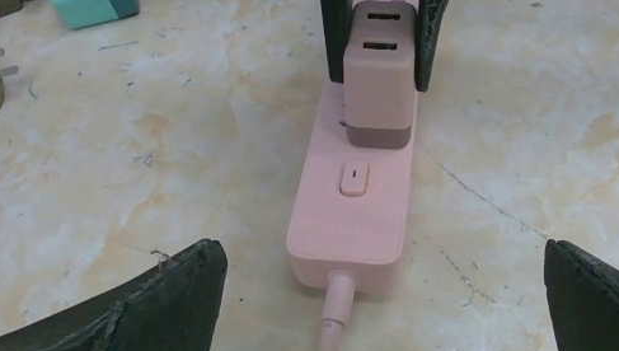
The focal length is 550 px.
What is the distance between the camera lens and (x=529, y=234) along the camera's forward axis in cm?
23.5

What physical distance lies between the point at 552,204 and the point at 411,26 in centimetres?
10.8

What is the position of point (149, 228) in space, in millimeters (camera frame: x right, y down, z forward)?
(-74, 25, 270)

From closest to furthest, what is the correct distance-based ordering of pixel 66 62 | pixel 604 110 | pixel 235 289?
1. pixel 235 289
2. pixel 604 110
3. pixel 66 62

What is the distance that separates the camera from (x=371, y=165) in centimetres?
22.2

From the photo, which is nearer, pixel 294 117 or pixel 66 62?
pixel 294 117

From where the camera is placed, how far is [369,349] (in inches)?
8.53

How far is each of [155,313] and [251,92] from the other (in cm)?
21.9

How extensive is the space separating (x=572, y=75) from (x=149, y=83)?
0.241 meters

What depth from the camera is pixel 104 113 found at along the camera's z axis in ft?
1.057

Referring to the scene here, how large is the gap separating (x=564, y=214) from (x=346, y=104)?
114 mm

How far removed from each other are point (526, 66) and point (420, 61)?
12.6cm

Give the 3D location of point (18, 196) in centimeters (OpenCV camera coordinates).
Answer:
(-14.4, 1.1, 29.4)

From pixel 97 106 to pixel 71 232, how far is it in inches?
3.31

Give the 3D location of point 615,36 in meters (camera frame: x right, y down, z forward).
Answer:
(0.180, -0.082, 0.302)

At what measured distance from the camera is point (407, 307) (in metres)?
0.224

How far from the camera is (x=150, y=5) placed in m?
0.380

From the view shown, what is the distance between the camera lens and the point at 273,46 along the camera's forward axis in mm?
338

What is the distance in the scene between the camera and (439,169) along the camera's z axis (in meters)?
0.264

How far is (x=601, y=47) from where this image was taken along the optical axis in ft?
0.977

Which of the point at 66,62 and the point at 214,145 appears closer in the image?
the point at 214,145

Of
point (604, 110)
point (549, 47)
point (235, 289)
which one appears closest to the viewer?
point (235, 289)

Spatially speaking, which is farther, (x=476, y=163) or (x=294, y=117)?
(x=294, y=117)
